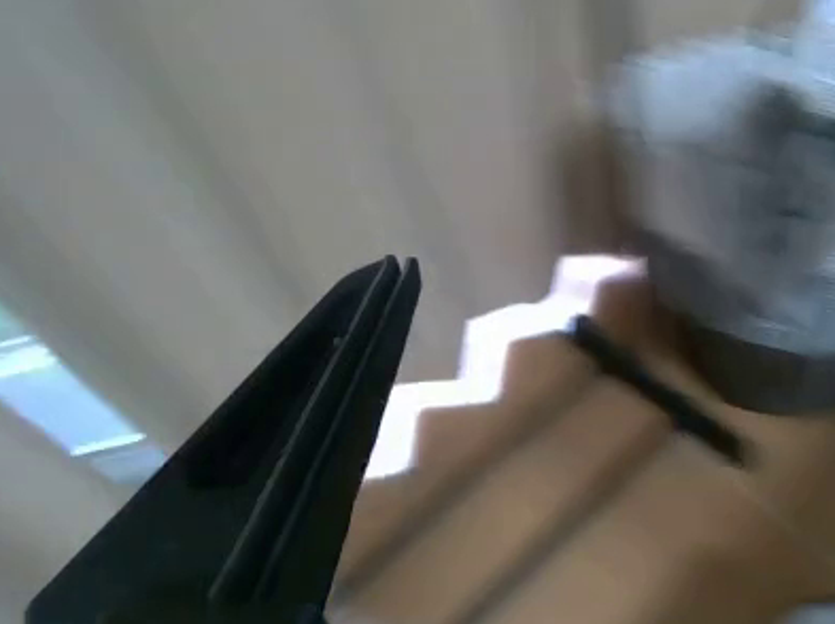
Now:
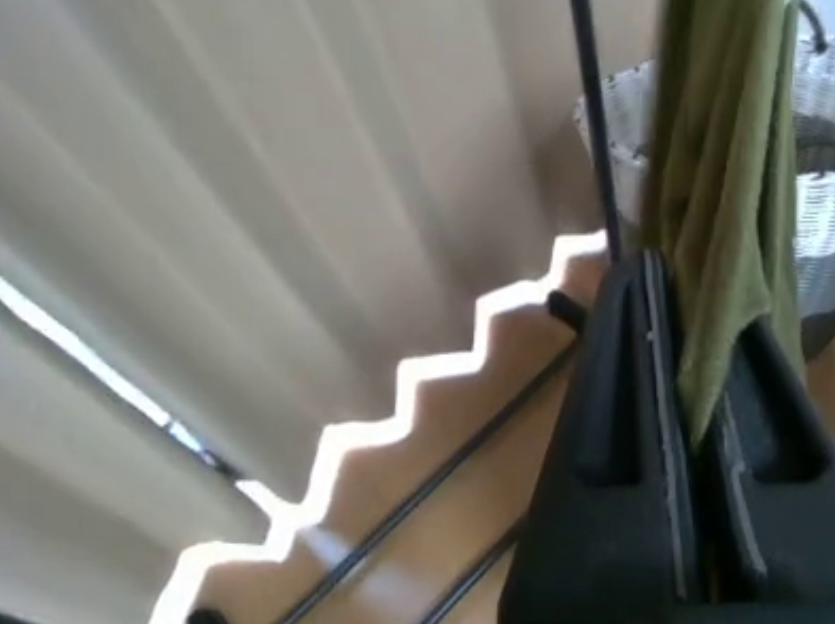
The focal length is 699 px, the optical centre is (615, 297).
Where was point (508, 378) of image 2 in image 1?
[530, 406]
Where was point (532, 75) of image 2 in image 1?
[561, 67]
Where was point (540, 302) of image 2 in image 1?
[565, 329]
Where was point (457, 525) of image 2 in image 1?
[454, 576]
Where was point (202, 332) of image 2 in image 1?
[170, 332]
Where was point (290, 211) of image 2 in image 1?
[278, 199]
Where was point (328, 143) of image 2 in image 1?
[324, 121]
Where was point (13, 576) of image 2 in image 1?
out of view
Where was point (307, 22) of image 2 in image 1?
out of view
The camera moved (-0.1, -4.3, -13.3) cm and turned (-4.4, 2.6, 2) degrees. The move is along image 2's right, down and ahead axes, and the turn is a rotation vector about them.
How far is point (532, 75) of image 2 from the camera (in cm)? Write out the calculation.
In image 1: (561, 67)
Lens distortion: small
Without the rotation = (561, 67) rotated by (4.4, -2.6, -2) degrees = (518, 7)
Disparity in y = 7 − 75 = -68 px
Pixels from centre = 7 − 297 = -290 px
Depth = (focal length × move down − pixels from centre × move ahead) ÷ disparity = (699 × (-4.3) − (-290) × (-13.3)) ÷ (-68) = (-3005.7 − 3857) ÷ (-68) = -6862.7 ÷ (-68) = 100.9 cm
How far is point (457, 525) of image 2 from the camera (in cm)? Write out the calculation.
In image 1: (454, 576)
Lens distortion: small
Without the rotation = (454, 576) rotated by (4.4, -2.6, -2) degrees = (434, 524)
Disparity in x = 434 − 457 = -23 px
Pixels from centre = 434 − 615 = -181 px
Depth = (focal length × move right − pixels from centre × move ahead) ÷ disparity = (699 × (-0.1) − (-181) × (-13.3)) ÷ (-23) = (-69.9 − 2407.3) ÷ (-23) = -2477.2 ÷ (-23) = 107.7 cm
